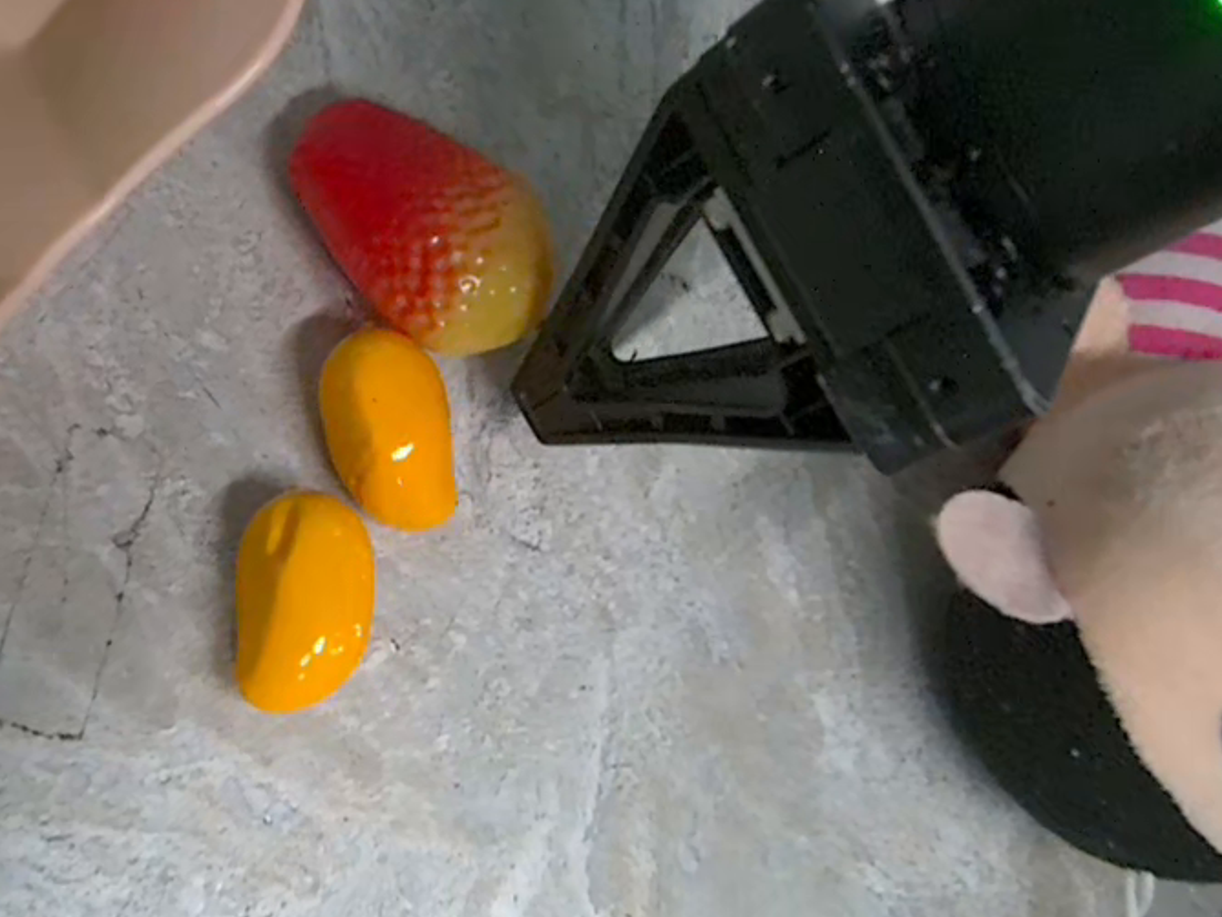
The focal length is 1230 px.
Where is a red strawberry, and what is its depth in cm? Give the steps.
Position in the image: (437, 229)
Endpoints: (293, 157), (547, 306)
Apparent size = sqrt((547 - 293)**2 + (306 - 157)**2) = 294 px
True size ~ 6.0 cm
Depth = focal length * true size / apparent size = 1230 * 6.0 / 294 = 25.1 cm
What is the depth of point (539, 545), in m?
0.269
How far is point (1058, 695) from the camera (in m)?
0.259
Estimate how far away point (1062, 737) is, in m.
0.260
